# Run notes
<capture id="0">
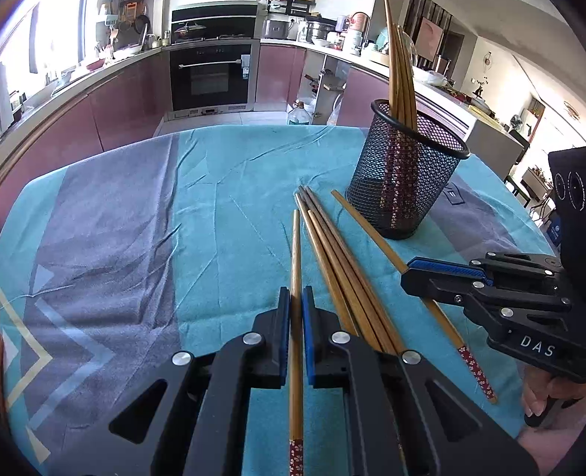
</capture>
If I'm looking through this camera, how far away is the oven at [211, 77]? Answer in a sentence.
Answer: Seen from the camera, the oven at [211, 77] lies at a depth of 166.1 centimetres.
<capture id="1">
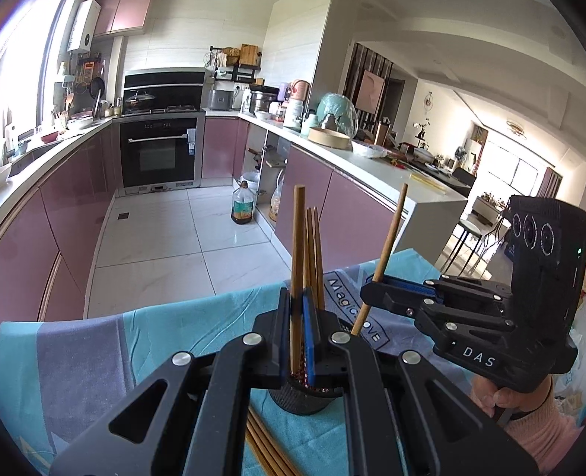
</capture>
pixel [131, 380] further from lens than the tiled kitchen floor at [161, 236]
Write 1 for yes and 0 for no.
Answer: 0
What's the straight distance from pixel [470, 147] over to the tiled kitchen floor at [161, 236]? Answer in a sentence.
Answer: As the crow flies, pixel [470, 147] to the tiled kitchen floor at [161, 236] is 587.2 centimetres.
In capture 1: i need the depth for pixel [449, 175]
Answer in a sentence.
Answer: Looking through the camera, pixel [449, 175] is about 181.5 centimetres away.
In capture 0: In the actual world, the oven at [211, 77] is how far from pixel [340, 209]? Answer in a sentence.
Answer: The distance from the oven at [211, 77] to pixel [340, 209] is 223.2 centimetres.
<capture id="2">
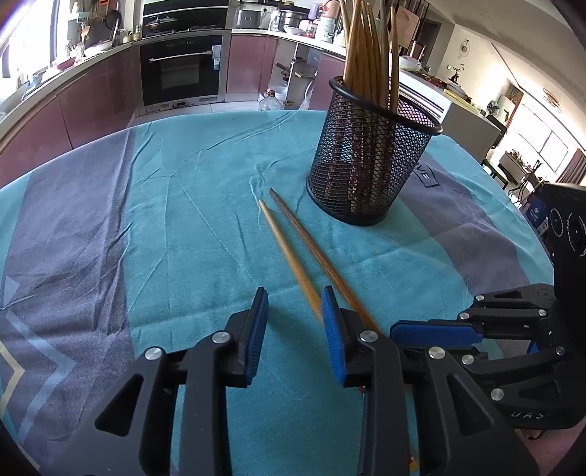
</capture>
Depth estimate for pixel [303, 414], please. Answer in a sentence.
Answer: Looking through the camera, pixel [303, 414] is about 9.6 centimetres away.
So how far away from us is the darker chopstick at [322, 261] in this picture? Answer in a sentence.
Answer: Measured from the camera, the darker chopstick at [322, 261] is 15.9 centimetres away.
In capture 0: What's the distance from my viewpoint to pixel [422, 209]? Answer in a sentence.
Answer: Pixel [422, 209] has a depth from the camera of 16.0 centimetres.
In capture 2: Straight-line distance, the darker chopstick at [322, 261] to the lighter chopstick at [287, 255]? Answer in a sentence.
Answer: The distance separating the darker chopstick at [322, 261] and the lighter chopstick at [287, 255] is roughly 2.4 centimetres.
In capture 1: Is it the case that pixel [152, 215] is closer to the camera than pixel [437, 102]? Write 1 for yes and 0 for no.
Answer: 1
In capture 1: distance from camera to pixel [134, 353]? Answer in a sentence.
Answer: Looking through the camera, pixel [134, 353] is about 21.7 centimetres away.
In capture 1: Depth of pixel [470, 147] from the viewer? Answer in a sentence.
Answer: In camera coordinates, pixel [470, 147] has a depth of 373.9 centimetres.
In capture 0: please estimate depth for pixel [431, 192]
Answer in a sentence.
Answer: The distance between the camera and pixel [431, 192] comes out to 14.4 centimetres.
